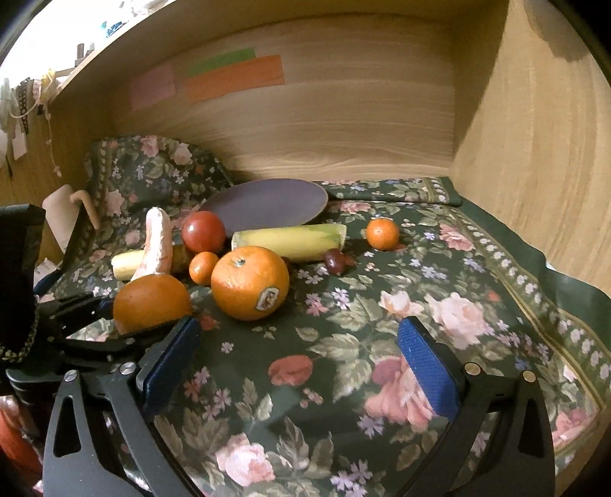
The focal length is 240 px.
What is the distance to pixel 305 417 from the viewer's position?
11.1cm

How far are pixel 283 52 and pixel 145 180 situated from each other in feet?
1.051

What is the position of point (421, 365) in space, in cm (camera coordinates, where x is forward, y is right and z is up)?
(8.0, 5.0, -4.7)

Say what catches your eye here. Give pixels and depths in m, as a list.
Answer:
- plate (267, 202): 0.345 m

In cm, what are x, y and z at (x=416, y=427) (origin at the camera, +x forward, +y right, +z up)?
(8.9, 6.2, -9.4)

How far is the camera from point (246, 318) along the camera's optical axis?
0.541 feet

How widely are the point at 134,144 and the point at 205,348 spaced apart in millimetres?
380

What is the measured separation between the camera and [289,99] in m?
0.337

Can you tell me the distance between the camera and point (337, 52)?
27.0cm

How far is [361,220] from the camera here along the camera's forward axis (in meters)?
0.294

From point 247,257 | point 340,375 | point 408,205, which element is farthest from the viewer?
point 408,205

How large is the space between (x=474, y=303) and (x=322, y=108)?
0.353 meters

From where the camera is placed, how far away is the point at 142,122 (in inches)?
15.22

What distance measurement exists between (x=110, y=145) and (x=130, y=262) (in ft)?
0.924

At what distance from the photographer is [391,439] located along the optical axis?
0.088m

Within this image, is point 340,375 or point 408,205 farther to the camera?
point 408,205

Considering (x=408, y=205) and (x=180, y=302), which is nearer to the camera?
(x=180, y=302)

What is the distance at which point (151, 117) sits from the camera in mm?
380
